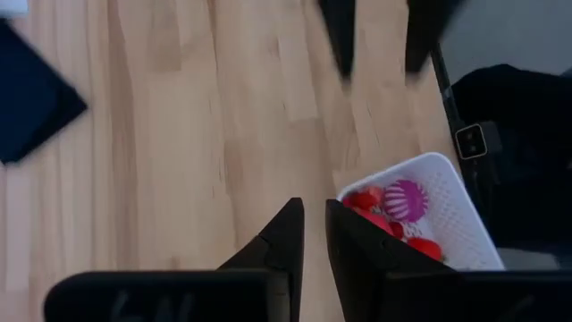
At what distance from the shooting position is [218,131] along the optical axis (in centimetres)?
38.7

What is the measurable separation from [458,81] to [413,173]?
0.704 ft

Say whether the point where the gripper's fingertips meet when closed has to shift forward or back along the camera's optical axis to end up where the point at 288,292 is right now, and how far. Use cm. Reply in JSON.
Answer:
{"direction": "back", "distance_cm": 5.5}

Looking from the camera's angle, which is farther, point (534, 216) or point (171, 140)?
point (534, 216)

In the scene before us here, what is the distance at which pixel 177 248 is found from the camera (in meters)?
0.35

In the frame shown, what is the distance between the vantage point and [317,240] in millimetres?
377

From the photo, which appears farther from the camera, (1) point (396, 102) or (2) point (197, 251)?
(1) point (396, 102)

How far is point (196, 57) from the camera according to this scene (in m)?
0.41

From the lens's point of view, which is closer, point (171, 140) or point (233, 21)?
point (171, 140)

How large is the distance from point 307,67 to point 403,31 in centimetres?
18.0

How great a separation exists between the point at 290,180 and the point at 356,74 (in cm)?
19.2

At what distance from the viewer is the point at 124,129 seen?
1.215 feet

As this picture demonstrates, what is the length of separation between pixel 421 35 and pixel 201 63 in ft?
0.99

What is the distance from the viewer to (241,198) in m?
0.37

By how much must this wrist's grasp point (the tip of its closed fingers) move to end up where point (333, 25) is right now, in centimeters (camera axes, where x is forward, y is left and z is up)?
(6.0, -1.7, 10.0)

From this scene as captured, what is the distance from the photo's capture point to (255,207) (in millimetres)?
374

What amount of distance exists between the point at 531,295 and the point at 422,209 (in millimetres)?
360

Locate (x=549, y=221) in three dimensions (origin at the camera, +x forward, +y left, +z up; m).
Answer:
(0.434, -0.396, -0.087)

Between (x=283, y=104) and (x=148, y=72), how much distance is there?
0.19 m

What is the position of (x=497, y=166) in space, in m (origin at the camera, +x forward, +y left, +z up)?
(0.411, -0.300, -0.004)

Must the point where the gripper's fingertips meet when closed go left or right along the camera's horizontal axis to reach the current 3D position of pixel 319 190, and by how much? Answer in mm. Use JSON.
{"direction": "right", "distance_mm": 32}

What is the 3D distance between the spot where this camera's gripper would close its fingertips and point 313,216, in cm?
27.8

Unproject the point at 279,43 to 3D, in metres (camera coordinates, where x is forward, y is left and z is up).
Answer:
(0.429, 0.013, 0.179)

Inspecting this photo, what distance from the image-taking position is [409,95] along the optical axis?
44.2cm

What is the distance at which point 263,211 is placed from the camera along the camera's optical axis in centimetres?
37.4
